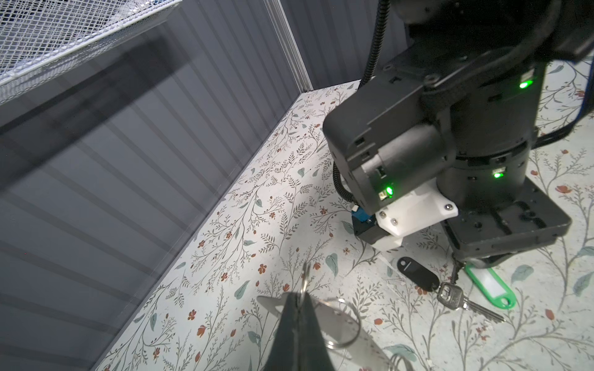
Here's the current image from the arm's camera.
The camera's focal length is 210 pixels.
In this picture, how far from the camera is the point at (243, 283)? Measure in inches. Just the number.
14.0
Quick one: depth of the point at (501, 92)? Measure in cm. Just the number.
11.0
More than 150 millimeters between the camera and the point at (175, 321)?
yes
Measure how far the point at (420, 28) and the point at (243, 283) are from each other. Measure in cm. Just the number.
37.5
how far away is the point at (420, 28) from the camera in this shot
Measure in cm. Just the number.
12.7
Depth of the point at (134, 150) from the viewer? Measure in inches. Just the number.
17.1
